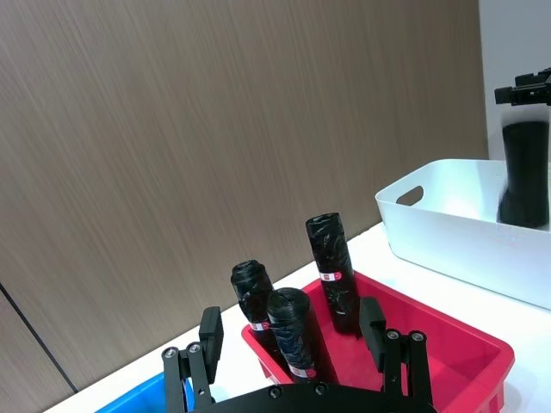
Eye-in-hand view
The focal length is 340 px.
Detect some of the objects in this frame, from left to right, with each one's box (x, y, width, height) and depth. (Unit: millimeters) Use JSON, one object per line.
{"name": "red plastic bin", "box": [242, 272, 272, 141], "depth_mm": 345}
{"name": "white plastic basket", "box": [375, 159, 176, 150], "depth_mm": 460}

